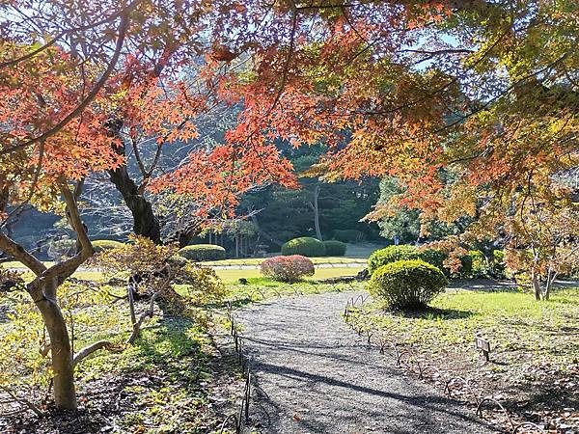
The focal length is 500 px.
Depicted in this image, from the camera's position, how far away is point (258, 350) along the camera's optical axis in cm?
677

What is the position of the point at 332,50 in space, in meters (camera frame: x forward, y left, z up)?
(4.34, -0.37, 1.45)

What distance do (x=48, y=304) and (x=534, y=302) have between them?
1030cm

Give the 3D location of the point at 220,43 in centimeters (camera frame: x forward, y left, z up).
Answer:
(328, 45, 114)

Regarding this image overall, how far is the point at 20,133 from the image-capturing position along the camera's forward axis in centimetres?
344

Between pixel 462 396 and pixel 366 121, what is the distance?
9.00 ft

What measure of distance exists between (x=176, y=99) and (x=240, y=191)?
1492mm

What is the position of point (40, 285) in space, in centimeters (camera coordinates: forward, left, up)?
(388, 194, -54)

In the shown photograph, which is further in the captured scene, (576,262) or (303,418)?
(576,262)

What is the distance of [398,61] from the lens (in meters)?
4.77

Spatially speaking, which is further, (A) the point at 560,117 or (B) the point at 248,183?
(B) the point at 248,183

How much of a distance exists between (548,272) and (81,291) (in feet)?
34.1

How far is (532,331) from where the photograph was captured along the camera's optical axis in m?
7.54

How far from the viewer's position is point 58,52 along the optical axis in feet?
11.4

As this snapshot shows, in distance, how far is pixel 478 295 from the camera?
13.0 meters

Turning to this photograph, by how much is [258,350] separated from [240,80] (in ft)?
12.2

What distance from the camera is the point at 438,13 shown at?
13.3ft

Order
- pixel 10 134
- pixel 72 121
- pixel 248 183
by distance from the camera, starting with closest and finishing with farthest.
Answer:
pixel 10 134
pixel 72 121
pixel 248 183

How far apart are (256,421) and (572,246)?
10248 millimetres

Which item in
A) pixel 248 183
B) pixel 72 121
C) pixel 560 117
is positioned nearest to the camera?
pixel 72 121

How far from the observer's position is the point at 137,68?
3.24 metres

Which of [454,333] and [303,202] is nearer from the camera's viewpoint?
[454,333]

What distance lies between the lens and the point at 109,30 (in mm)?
2357
